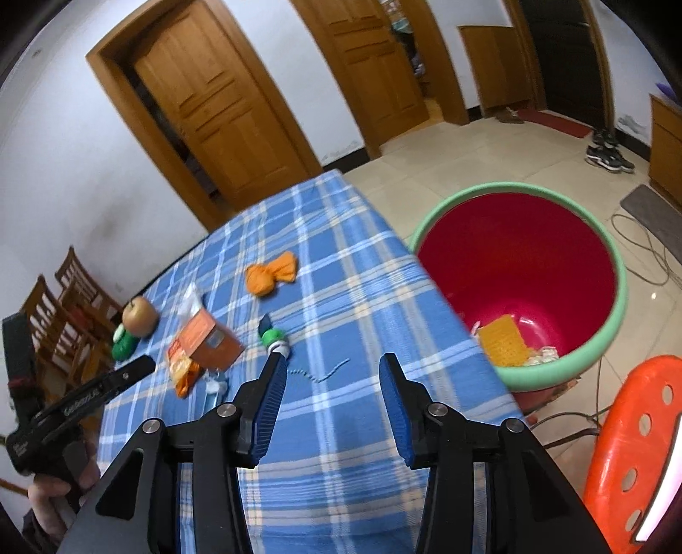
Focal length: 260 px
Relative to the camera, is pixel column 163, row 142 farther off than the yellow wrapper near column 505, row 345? yes
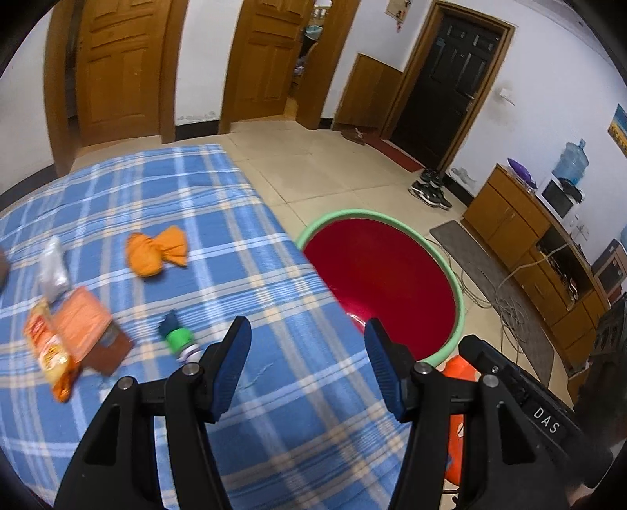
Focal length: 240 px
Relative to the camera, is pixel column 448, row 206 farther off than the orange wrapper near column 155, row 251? yes
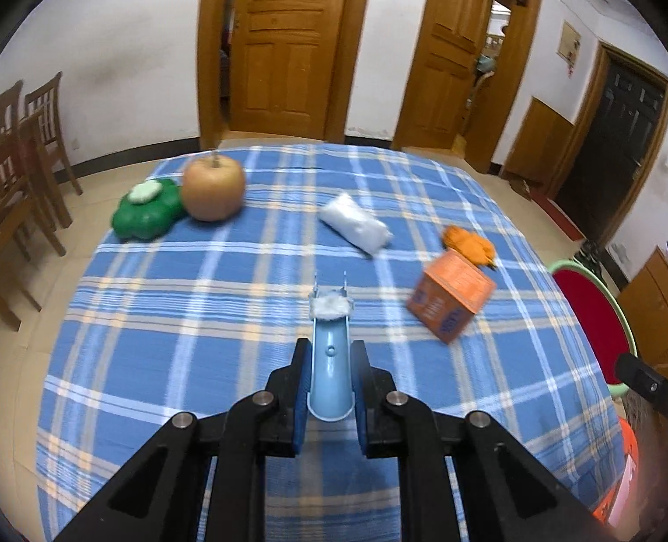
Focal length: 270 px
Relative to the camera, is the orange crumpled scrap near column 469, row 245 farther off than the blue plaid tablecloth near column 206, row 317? yes
